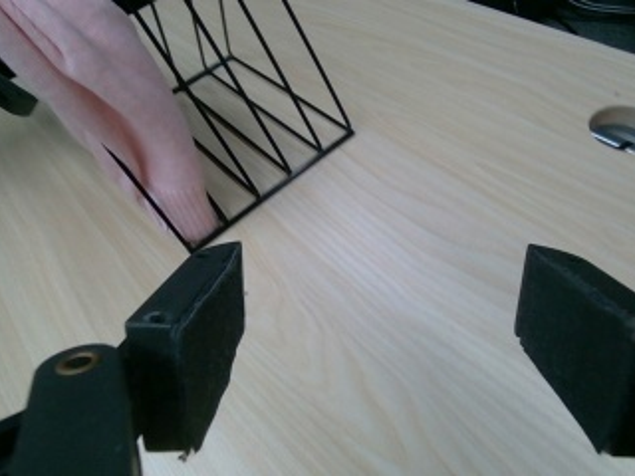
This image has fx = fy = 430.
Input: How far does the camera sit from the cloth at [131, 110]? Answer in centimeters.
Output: 25cm
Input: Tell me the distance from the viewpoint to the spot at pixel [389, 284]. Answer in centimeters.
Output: 27cm
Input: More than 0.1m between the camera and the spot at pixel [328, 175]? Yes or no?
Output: yes
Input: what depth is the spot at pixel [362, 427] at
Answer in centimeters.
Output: 23cm
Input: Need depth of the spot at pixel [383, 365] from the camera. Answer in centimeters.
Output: 24cm
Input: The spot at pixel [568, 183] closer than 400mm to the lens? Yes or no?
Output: yes
